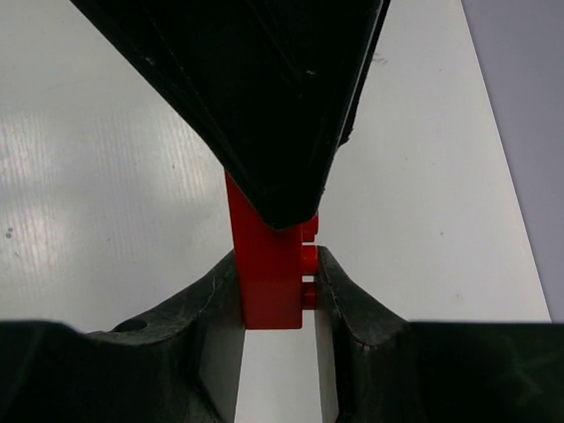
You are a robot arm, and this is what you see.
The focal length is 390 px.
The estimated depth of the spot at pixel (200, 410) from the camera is 8 cm.
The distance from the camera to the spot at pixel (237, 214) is 10 cm.
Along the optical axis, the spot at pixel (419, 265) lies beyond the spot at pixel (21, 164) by 11 cm.
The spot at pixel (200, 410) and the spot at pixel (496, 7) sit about 63 cm from each other.
